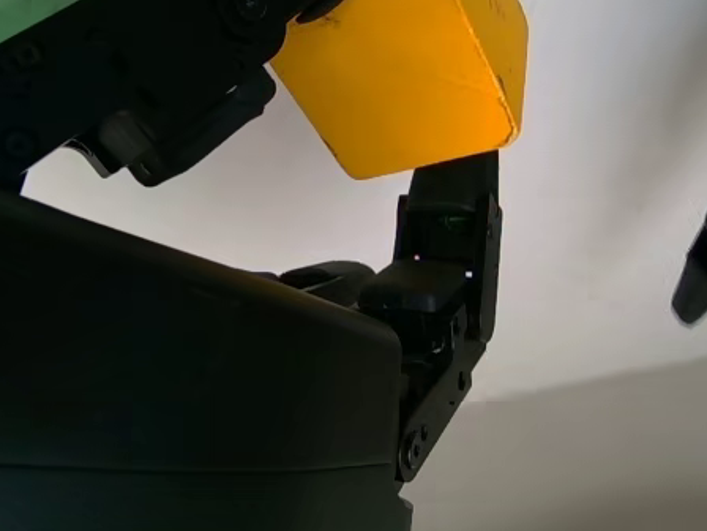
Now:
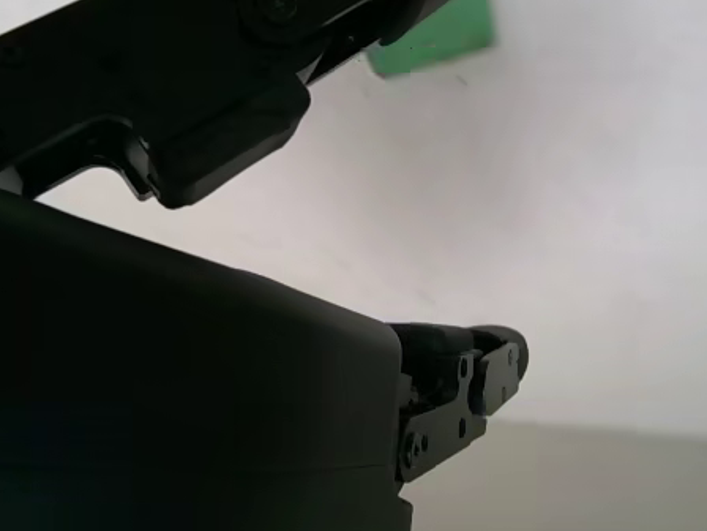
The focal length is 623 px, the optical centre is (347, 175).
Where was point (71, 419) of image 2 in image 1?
on the gripper
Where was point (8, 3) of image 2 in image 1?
out of view
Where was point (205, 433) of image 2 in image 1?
on the gripper
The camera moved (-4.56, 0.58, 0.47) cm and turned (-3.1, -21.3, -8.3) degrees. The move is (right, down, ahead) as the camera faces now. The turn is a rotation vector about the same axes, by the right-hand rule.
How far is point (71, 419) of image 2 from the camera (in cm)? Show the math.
Match in image 1: it moves with the camera, so can't triangulate
Depth by eye ≈ 5.6 cm
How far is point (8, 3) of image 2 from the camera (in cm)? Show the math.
Match in image 1: out of view, so can't triangulate
Depth by eye ≈ 30.1 cm
